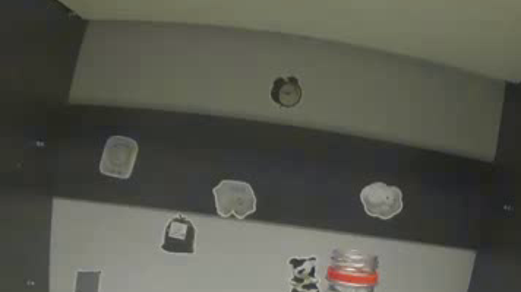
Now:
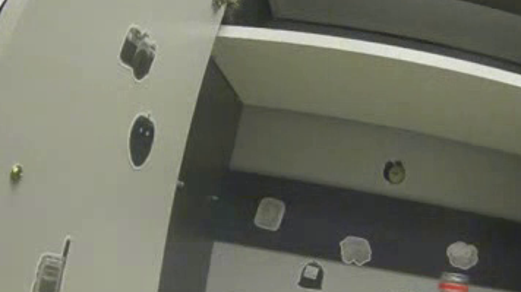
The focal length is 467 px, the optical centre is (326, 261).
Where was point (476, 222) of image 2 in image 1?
[399, 156]
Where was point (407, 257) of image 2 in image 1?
[305, 206]
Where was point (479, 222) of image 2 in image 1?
[403, 156]
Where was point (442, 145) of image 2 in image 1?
[354, 56]
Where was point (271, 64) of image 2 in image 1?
out of view
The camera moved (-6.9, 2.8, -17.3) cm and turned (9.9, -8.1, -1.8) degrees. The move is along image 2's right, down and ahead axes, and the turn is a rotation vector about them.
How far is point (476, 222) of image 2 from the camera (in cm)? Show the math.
Match in image 1: (399, 156)
Lens distortion: too large to triangulate
Depth ≈ 68.0 cm
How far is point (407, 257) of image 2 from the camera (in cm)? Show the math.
Match in image 1: (305, 206)
Lens distortion: too large to triangulate
Depth ≈ 68.0 cm
